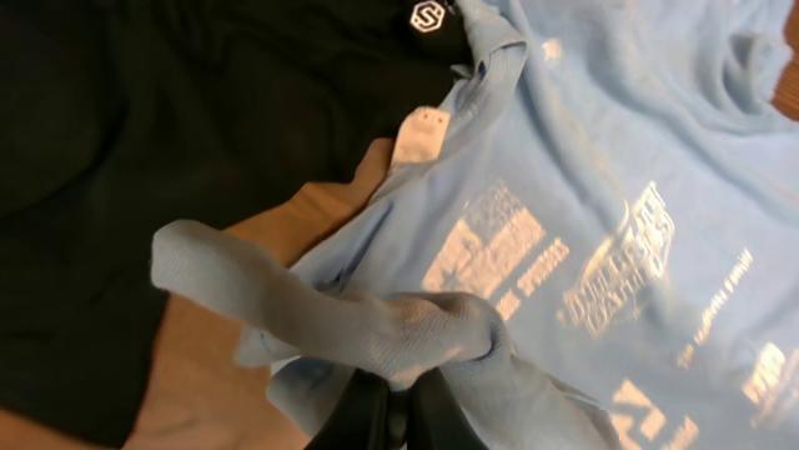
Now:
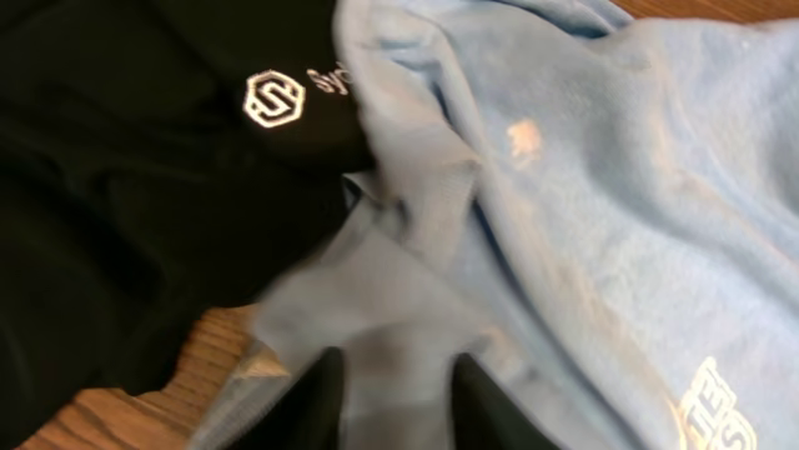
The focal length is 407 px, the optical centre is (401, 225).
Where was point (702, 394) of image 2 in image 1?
[646, 202]
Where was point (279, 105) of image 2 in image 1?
[429, 20]
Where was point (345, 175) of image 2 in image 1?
[452, 67]
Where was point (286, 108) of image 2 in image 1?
[433, 21]
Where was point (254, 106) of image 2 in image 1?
[416, 20]
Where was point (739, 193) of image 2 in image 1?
[676, 87]
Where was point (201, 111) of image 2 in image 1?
[390, 21]
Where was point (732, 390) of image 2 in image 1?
[663, 200]
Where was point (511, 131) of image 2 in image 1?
[544, 46]
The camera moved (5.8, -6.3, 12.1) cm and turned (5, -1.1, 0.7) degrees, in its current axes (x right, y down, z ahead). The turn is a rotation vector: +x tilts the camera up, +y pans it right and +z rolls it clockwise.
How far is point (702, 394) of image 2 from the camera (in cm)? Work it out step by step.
Match in image 1: (646, 202)
Lens distortion: small
Corrected for the turn = (646, 202) rotated by (-5, 1.1, -0.7) degrees = (656, 234)
Parallax in y = 234 − 394 = -160 px
Pixels from centre = 234 − 225 = 9 px
Depth = (focal length × move down − pixels from centre × move ahead) ÷ parallax = (407 × (-6.3) − 9 × 12.1) ÷ (-160) = (-2564.1 − 108.9) ÷ (-160) = -2673 ÷ (-160) = 16.7 cm
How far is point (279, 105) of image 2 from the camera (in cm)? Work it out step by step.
Match in image 1: (429, 20)
Lens distortion: small
Corrected for the turn = (429, 20) rotated by (-5, 1.1, -0.7) degrees = (433, 62)
Parallax in x = 433 − 279 = 154 px
Pixels from centre = 433 − 401 = 32 px
Depth = (focal length × move right − pixels from centre × move ahead) ÷ parallax = (407 × 5.8 − 32 × 12.1) ÷ 154 = (2360.6 − 387.2) ÷ 154 = 1973.4 ÷ 154 = 12.8 cm
